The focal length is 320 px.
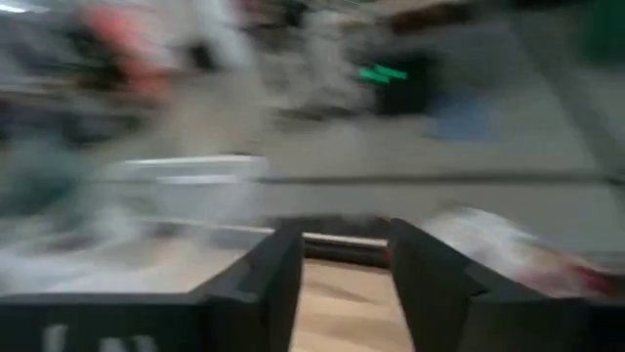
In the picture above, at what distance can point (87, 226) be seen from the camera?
1.406 feet

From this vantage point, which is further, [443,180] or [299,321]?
[443,180]

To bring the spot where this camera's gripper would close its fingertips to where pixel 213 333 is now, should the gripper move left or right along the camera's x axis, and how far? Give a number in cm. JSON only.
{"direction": "left", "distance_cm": 2.2}

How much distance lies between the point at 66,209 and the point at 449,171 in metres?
1.77

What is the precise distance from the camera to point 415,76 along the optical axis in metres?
2.69

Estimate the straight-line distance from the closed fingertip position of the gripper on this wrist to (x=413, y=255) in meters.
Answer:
0.03

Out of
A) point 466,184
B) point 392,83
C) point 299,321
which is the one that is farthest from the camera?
point 392,83

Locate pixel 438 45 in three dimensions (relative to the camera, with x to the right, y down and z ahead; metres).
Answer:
(1.084, -1.173, 2.735)

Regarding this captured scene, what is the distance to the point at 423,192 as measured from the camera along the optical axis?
5.688 ft

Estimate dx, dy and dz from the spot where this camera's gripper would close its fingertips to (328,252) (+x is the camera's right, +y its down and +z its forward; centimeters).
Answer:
(0.7, 7.2, 28.8)

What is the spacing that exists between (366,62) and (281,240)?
9.019 ft

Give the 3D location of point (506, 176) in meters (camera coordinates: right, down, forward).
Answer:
(1.008, -0.020, 1.649)

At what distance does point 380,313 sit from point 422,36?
2857 mm

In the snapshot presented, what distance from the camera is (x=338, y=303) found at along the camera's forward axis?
34.7 cm

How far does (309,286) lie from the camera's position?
37.5 cm

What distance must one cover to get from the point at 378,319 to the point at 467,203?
1441 millimetres

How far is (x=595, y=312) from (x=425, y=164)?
198.6cm

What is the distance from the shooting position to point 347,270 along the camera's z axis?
379 millimetres

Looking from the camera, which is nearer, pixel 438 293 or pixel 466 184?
pixel 438 293

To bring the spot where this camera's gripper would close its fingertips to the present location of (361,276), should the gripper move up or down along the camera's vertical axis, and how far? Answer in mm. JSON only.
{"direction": "down", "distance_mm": 93}

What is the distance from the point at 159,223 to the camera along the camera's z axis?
0.49m

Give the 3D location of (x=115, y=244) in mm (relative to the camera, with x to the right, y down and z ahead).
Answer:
(-294, 96, 464)

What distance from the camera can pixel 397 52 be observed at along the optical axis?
2697mm

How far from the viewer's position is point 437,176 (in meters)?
1.80

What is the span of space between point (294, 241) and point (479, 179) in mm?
1836

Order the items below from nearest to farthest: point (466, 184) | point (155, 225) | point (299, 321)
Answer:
1. point (299, 321)
2. point (155, 225)
3. point (466, 184)

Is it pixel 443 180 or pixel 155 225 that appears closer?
pixel 155 225
